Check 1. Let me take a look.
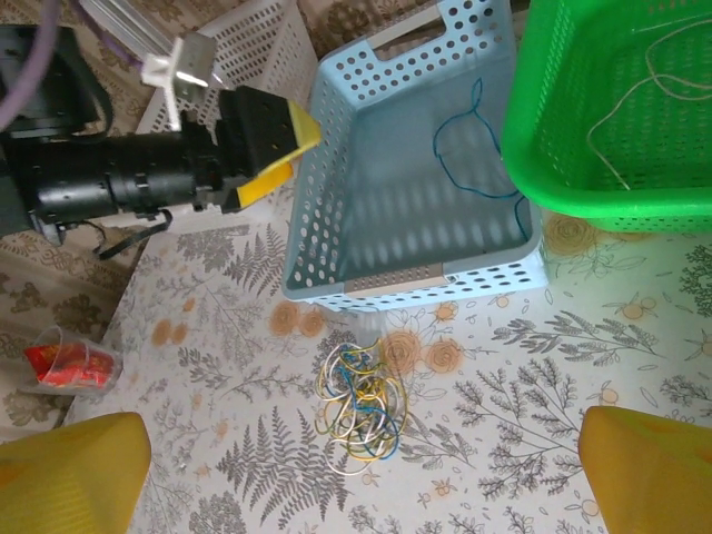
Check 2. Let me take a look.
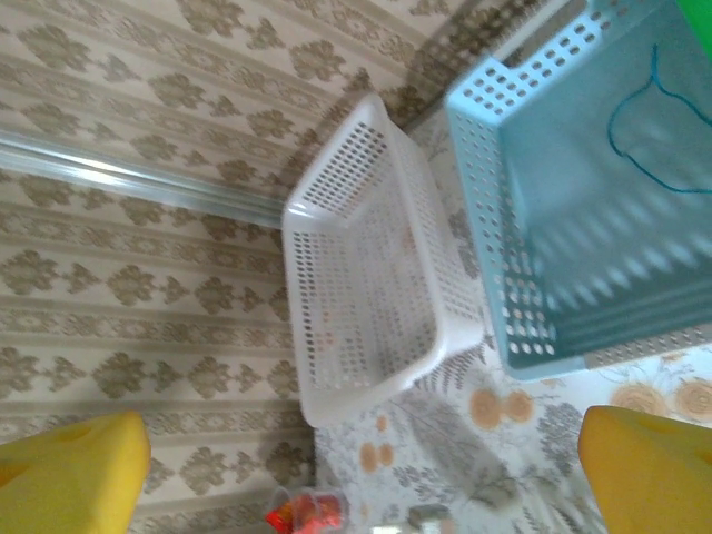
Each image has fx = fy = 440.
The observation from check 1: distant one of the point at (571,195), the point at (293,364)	The point at (293,364).
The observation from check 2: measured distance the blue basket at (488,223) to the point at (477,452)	24 centimetres.
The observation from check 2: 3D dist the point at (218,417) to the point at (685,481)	73 centimetres.
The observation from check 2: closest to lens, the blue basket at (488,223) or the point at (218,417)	The blue basket at (488,223).
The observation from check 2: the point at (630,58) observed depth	37 centimetres.
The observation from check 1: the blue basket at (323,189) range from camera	46 centimetres.
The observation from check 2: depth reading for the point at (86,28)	48 centimetres.
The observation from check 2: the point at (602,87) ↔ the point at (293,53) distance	35 centimetres.
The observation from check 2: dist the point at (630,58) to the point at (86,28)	56 centimetres.
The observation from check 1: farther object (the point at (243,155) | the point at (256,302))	The point at (256,302).
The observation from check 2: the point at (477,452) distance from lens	44 centimetres.
